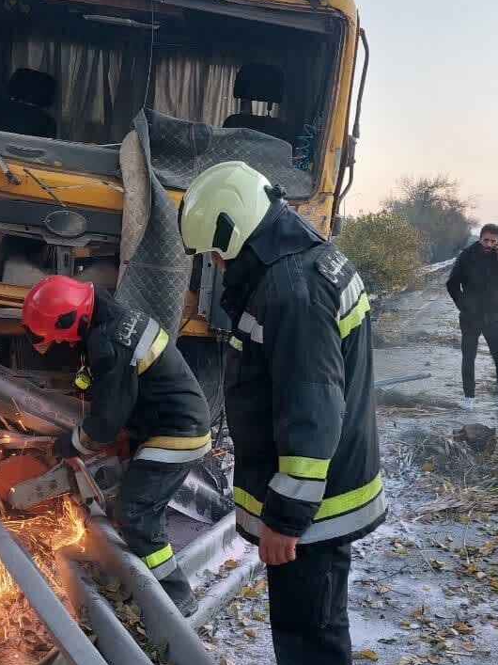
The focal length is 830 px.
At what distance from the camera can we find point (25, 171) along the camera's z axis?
13.9ft

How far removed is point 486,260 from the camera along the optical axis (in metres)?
8.11

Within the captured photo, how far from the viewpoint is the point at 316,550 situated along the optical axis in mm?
2706

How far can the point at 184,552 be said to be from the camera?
162 inches

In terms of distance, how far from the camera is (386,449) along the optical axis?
22.0ft

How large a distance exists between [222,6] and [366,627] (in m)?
3.37

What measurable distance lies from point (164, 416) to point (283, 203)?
4.86 ft

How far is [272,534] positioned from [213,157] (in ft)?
8.94

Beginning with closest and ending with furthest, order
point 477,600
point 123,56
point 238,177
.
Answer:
point 238,177 → point 477,600 → point 123,56

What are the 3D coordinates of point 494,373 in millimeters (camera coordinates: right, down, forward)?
(3105, 522, 10689)

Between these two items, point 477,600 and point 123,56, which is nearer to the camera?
point 477,600

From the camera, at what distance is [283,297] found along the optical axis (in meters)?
2.52

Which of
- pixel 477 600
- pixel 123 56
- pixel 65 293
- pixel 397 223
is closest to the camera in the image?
pixel 65 293

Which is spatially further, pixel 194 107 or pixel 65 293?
pixel 194 107

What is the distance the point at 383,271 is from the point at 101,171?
44.6 feet

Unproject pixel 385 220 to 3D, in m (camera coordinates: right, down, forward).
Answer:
(2.94, -2.42, 18.10)

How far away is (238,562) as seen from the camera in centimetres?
431

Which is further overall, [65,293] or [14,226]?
[14,226]

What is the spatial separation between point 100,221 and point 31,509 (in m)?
1.51

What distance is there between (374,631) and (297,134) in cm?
292

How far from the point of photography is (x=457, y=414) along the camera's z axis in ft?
26.5

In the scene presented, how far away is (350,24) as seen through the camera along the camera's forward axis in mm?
4850

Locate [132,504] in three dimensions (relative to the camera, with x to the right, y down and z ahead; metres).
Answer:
(-0.53, 0.78, 3.75)
